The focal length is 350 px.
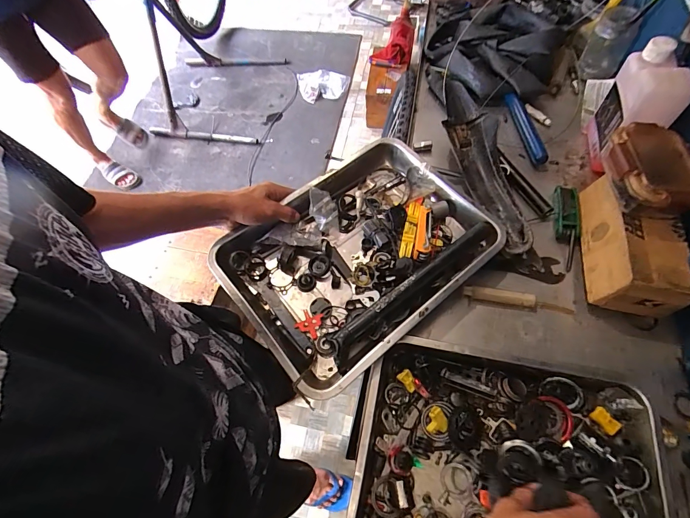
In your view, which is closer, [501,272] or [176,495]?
[176,495]

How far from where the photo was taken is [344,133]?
6.451ft

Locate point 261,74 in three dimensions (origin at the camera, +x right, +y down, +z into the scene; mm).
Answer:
(-510, -1133, 2154)

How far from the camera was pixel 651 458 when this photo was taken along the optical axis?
0.40 m

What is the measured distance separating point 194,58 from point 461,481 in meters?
2.60

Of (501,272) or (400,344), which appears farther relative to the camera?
(501,272)

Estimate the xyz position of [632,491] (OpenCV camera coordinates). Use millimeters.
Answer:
(337, 272, 397)

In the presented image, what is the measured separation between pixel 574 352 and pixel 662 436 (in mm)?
133

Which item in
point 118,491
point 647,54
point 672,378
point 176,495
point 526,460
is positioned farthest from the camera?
point 647,54

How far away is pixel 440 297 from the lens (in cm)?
49.5

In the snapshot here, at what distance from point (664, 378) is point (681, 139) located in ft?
1.10

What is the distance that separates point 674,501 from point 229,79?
2.47 m

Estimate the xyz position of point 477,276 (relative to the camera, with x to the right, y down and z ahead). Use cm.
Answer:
(21.7, 2.7, 56.1)

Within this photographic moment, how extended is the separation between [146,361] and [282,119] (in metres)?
1.94

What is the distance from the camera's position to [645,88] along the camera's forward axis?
0.50 metres

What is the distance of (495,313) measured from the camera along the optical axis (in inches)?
20.98

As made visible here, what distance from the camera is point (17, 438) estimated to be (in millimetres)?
166

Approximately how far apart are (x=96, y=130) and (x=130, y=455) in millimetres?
2113

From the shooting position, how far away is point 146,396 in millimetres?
251

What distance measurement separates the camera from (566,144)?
0.67m

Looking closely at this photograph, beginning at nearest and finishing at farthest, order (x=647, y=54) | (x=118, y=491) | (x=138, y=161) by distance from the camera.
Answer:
1. (x=118, y=491)
2. (x=647, y=54)
3. (x=138, y=161)

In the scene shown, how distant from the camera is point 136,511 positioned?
231mm
